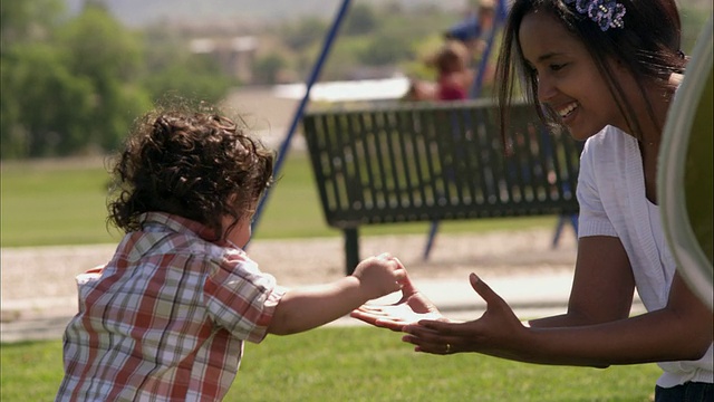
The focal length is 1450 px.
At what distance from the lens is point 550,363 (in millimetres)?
2764

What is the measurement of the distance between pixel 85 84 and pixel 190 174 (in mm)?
62058

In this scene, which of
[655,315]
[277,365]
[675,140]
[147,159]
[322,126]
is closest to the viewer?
[675,140]

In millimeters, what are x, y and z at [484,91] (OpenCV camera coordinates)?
(1724, -1483, 19516)

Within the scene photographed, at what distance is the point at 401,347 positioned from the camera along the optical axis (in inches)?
230

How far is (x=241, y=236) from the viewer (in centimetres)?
318

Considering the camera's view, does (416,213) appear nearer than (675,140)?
No

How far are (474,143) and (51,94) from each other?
178 feet

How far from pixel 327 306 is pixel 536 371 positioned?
2.48 meters

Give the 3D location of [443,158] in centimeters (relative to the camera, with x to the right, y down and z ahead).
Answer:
(50, -25, 832)

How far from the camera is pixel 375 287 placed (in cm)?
309

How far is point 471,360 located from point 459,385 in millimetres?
527

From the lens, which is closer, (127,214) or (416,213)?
(127,214)

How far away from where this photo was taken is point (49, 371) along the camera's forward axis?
5.52 metres

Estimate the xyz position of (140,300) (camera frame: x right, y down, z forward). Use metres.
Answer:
(-0.45, 0.21, 2.99)

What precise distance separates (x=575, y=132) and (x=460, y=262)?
266 inches

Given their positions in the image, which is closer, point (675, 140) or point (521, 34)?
point (675, 140)

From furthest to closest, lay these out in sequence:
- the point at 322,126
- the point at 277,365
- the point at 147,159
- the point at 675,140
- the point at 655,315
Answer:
the point at 322,126 > the point at 277,365 > the point at 147,159 > the point at 655,315 > the point at 675,140

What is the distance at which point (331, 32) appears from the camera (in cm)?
791

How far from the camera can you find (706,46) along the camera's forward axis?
5.83ft

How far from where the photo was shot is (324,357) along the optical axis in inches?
222

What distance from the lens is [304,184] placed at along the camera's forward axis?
30594 millimetres

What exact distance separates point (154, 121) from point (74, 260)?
7234mm
